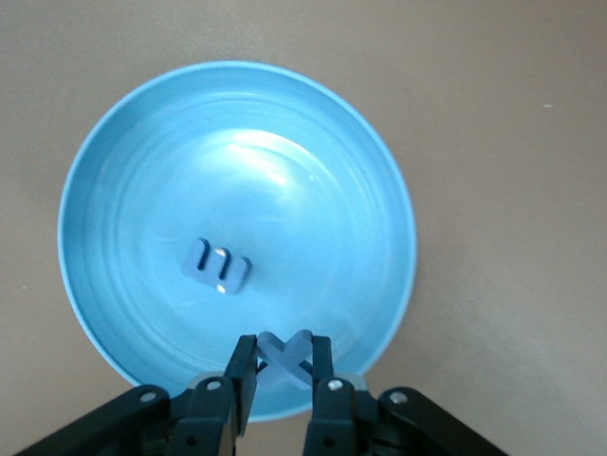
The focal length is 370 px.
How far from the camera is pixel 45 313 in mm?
239

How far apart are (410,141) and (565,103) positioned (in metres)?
0.089

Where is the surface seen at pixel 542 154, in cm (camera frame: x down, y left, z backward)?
(-4.5, -13.6, -21.0)

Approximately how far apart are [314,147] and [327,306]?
3.66 inches

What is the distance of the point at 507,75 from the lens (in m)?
0.207

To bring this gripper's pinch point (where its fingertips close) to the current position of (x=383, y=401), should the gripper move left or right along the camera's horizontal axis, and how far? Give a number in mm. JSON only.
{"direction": "right", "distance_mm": 33}

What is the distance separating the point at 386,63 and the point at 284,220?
108mm

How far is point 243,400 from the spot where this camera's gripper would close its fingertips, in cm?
3.7

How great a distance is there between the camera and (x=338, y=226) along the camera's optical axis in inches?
8.47

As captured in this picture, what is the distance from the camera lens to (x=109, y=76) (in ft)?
0.722

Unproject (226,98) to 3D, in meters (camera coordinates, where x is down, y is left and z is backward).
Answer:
(-0.075, 0.045, -0.205)

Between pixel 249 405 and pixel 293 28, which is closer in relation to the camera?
pixel 249 405

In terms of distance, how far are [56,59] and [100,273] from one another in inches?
5.20

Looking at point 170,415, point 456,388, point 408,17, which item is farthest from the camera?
point 456,388

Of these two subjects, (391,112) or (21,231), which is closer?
(391,112)

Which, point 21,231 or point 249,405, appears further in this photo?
point 21,231

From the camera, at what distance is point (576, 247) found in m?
0.214

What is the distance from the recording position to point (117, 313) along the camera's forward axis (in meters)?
0.220

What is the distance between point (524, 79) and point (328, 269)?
155 mm

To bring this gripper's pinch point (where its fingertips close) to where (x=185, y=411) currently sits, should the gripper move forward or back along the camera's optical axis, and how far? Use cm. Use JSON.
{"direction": "back", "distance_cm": 5.4}

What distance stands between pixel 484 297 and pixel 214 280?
6.35 inches

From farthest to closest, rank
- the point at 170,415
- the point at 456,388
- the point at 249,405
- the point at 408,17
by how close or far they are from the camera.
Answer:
the point at 456,388
the point at 408,17
the point at 249,405
the point at 170,415

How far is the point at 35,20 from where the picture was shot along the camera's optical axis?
0.219 m

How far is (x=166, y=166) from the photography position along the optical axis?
0.217 m

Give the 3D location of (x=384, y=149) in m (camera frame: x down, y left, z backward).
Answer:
(-0.042, -0.040, -0.190)

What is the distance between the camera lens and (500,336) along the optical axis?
222mm

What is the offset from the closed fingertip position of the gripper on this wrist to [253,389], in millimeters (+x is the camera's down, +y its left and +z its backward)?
(2, 11, 15)
